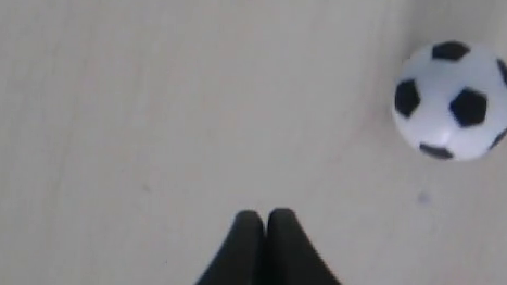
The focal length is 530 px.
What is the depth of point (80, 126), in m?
0.172
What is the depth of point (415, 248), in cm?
18.9
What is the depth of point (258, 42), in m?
0.175
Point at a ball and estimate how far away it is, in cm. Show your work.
Pixel: (455, 100)
Opposite edges: (444, 159), (465, 44)
Size in pixels = √((465 - 444)² + (159 - 44)²) = 117 px
Actual size ≈ 3.3 cm
Depth = focal length × actual size / size in pixels = 530 × 3.3 / 117 = 14.9 cm
